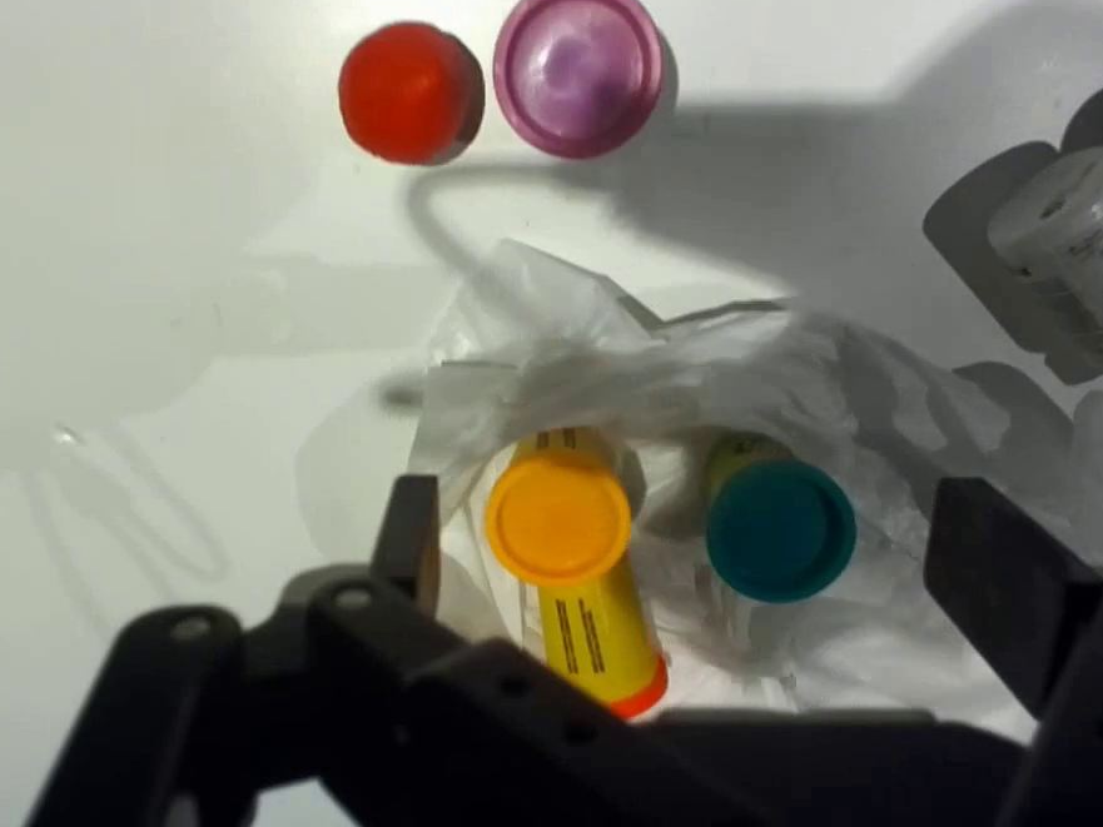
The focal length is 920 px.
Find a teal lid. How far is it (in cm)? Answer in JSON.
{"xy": [780, 518], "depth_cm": 31.6}
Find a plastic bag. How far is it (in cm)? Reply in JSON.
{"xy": [552, 355], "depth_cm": 33.0}
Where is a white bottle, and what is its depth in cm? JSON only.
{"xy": [1092, 240], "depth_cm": 28.5}
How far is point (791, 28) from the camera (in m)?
0.314
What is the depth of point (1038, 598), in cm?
12.8
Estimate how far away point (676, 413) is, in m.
0.347
